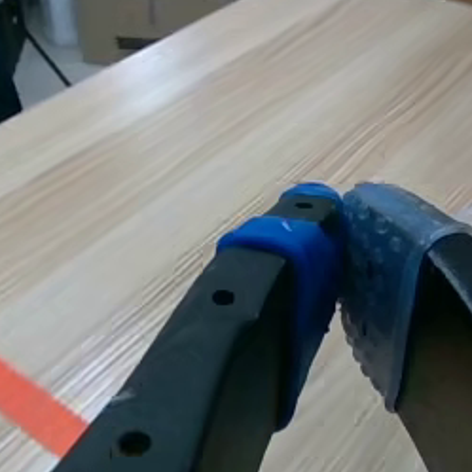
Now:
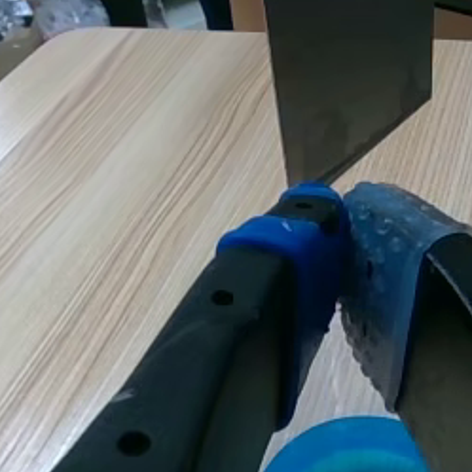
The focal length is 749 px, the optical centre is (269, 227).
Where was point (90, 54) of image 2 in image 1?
out of view
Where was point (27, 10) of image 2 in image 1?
out of view
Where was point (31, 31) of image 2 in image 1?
out of view
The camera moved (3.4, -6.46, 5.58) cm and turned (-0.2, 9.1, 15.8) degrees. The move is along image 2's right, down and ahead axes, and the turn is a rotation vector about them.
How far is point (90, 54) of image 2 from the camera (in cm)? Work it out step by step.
Same point in image 1: out of view, so can't triangulate
Estimated depth ~ 64.5 cm
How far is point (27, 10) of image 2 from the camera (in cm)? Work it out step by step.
Same point in image 1: out of view, so can't triangulate
Estimated depth ~ 205.1 cm
